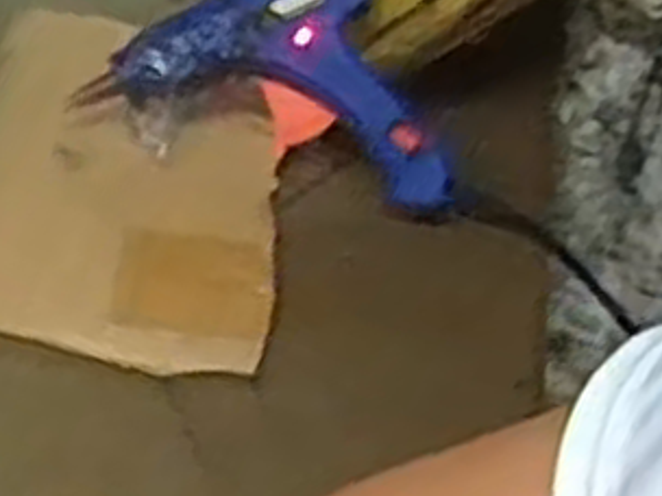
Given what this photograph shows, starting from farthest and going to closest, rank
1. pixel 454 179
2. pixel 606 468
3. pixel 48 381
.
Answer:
pixel 454 179 → pixel 48 381 → pixel 606 468

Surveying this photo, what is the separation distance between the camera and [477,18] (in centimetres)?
61.4

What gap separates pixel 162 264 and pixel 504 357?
129 millimetres

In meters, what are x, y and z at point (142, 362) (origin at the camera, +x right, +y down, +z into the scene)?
(-0.065, 0.040, 0.551)

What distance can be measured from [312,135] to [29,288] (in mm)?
124

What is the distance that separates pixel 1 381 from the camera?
0.54 metres

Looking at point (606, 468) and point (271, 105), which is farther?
point (271, 105)

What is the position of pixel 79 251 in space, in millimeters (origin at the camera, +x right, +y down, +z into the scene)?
(-91, 1, 571)

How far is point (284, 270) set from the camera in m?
0.58

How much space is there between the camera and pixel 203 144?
61.1 centimetres

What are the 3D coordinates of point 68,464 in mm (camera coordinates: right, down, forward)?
(-86, 71, 519)

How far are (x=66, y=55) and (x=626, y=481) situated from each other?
36.7 centimetres

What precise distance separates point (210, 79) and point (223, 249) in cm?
6.6

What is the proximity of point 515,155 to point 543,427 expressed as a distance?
11.82 inches

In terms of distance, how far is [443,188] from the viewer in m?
0.59

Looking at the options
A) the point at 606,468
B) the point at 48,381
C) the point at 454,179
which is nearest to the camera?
the point at 606,468

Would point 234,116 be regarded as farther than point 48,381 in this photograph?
Yes

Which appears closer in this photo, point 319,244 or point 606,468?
point 606,468

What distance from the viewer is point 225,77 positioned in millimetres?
600

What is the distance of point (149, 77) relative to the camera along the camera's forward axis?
59.7 cm

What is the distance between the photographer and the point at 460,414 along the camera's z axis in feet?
1.91

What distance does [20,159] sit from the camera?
1.933ft

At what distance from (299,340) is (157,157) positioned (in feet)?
0.30
